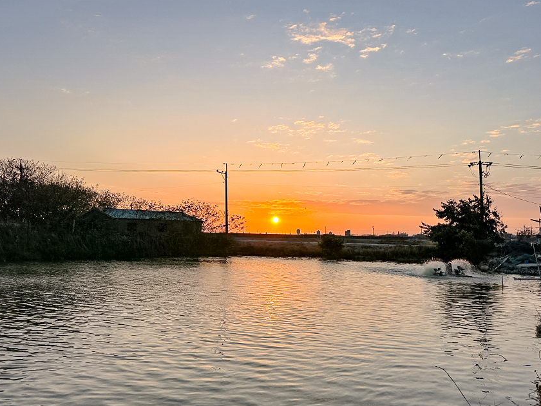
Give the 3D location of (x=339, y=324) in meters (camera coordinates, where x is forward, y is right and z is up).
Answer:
(18.22, 2.56, -4.54)

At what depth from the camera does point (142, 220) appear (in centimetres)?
7147

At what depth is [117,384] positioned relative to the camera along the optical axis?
10.5 m

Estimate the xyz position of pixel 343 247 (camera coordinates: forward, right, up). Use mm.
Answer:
(67541, 10074, -6208)

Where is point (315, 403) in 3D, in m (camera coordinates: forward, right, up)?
(9.61, 0.90, -3.96)

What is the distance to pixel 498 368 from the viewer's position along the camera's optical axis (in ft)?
41.0

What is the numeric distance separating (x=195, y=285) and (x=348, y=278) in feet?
41.6

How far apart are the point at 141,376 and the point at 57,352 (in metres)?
3.63

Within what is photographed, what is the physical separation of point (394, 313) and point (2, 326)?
15.3m

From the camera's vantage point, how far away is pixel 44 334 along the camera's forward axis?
51.3 ft

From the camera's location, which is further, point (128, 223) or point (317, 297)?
point (128, 223)

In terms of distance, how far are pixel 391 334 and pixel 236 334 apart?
5.21 m

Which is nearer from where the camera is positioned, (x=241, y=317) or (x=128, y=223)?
(x=241, y=317)

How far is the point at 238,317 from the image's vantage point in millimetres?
19561

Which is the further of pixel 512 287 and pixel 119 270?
pixel 119 270

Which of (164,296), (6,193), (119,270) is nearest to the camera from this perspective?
(164,296)

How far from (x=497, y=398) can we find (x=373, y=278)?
27.9m

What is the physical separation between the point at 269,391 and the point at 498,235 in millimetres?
55715

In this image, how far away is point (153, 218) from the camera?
7182 cm

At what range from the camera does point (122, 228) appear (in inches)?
2710

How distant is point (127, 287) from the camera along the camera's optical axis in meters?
29.2

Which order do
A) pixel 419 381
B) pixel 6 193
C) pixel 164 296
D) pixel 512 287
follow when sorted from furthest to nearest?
pixel 6 193 > pixel 512 287 > pixel 164 296 > pixel 419 381

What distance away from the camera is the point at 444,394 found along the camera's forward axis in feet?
33.8
